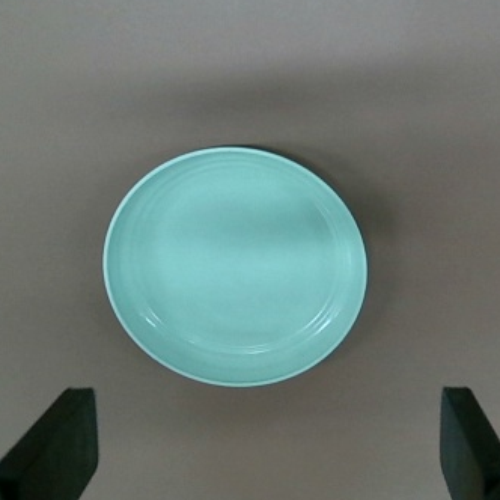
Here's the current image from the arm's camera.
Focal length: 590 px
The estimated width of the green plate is 198 millimetres.
